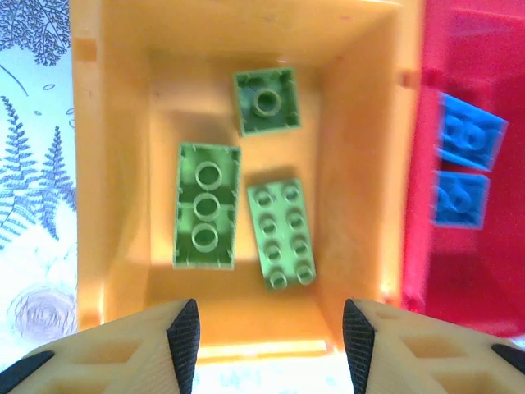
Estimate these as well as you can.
Would the NumPy slice img[:, :img.shape[1] // 2] include the part of the red plastic bin at [463, 275]?
Answer:
no
Turning the image 90 degrees clockwise, in which half would the red plastic bin at [463, 275] land, top or bottom?
Answer:
bottom
